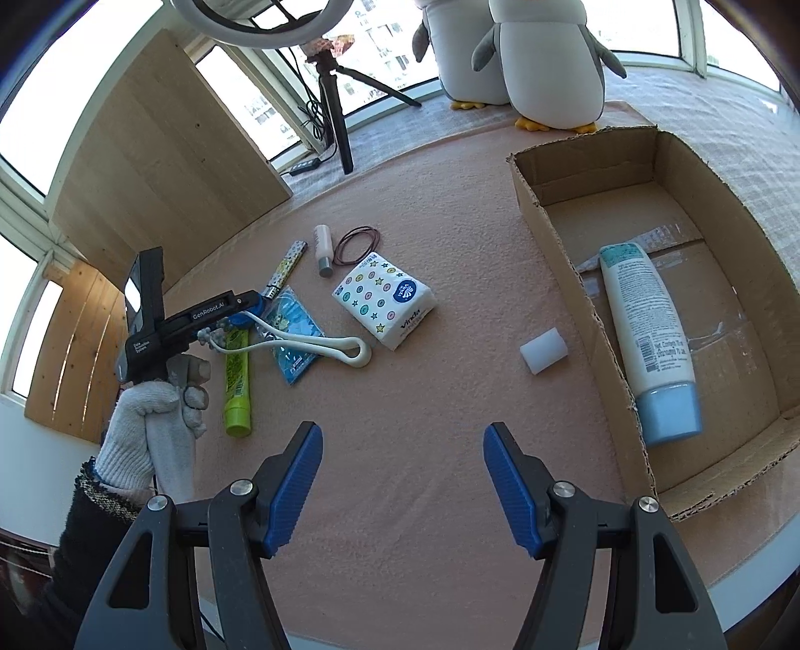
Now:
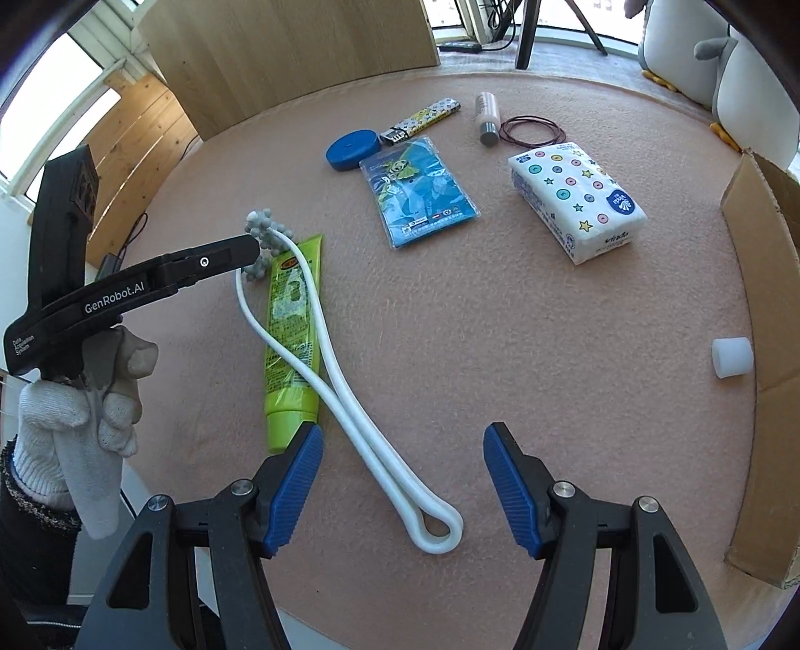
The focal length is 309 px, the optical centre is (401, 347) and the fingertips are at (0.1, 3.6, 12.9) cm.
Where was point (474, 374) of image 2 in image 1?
[352, 448]
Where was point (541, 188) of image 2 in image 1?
[352, 310]
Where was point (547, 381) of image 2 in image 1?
[394, 436]
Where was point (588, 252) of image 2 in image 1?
[395, 341]
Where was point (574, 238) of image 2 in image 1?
[378, 339]
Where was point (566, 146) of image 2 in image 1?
[366, 261]
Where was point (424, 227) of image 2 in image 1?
[301, 365]
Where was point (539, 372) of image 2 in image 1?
[388, 432]
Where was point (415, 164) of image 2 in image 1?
[286, 315]
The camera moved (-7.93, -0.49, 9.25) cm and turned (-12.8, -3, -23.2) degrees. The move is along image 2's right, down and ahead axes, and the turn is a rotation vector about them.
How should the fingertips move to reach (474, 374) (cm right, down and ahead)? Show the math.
In image 1: (352, 448)
Lens distortion: small
Corrected for the turn = (352, 448) rotated by (12.8, 3, 23.2) degrees = (349, 354)
Disparity in x = 349 − 474 = -125 px
Pixels from centre = 349 − 401 = -52 px
Depth = (focal length × move right − pixels from centre × move ahead) ÷ disparity = (309 × (-7.93) − (-52) × 9.25) ÷ (-125) = (-2450.37 − (-481)) ÷ (-125) = -1969.37 ÷ (-125) = 15.8 cm
Right of the camera = (x − centre x) × depth ÷ focal length = (474 − 401) × 15.8 ÷ 309 = 3.7 cm
Down from the camera = (y − centre y) × depth ÷ focal length = (374 − 347) × 15.8 ÷ 309 = 1.4 cm
Offset = (right, down, depth) − fingertips = (3.7, 1.4, 15.8) − (0.1, 3.6, 12.9) = (3.6, -2.2, 2.9) cm
Would the fingertips close on that exact spot? no
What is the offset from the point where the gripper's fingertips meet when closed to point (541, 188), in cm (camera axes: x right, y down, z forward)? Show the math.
In image 1: (352, 310)
Lens distortion: too large to triangulate
Estimated depth ≈ 14.1 cm
Right of the camera ≈ 7.7 cm
Down from the camera ≈ -8.7 cm
Offset = (right, down, depth) − fingertips = (7.7, -8.7, 14.1) − (0.1, 3.6, 12.9) = (7.6, -12.3, 1.2) cm
Would the fingertips close on that exact spot? no
